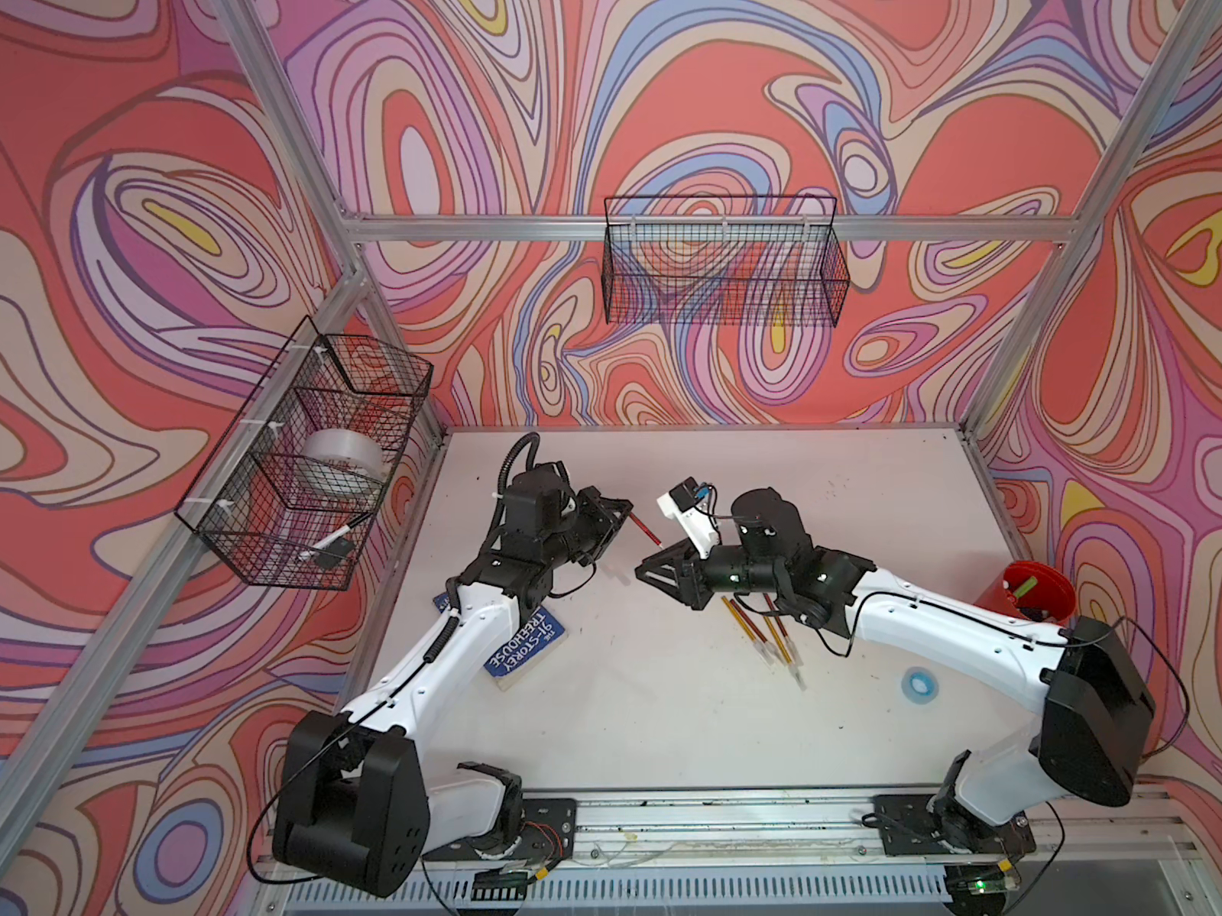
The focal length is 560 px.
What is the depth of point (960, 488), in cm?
113.4
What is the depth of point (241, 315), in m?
0.711
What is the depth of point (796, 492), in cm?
112.2
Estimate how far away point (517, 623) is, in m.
0.587
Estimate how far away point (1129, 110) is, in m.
0.797
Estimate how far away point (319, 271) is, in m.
0.876
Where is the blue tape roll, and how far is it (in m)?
(919, 684), 0.873 m
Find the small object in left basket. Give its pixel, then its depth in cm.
(330, 551), 73.2 cm
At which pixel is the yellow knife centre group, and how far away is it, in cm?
(761, 649), 90.3 cm
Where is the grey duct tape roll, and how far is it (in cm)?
(345, 464), 74.1 cm
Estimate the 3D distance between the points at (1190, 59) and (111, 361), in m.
1.312
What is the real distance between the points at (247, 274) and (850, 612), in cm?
85.0
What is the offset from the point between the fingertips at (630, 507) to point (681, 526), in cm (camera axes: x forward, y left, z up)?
-16.0, -7.4, -1.5
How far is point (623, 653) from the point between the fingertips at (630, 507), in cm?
25.6
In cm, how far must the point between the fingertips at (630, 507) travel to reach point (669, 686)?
29.8
